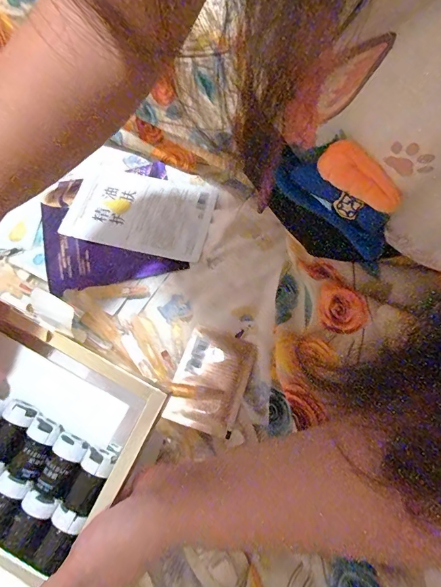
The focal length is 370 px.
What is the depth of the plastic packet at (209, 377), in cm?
36.9
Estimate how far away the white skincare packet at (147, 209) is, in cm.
44.5
